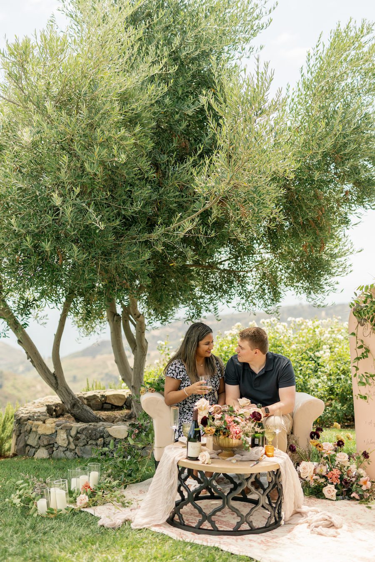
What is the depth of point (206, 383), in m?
4.734
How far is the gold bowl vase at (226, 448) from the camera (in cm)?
411.7
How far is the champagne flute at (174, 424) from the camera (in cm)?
453.9
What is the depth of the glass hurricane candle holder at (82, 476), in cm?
479.7
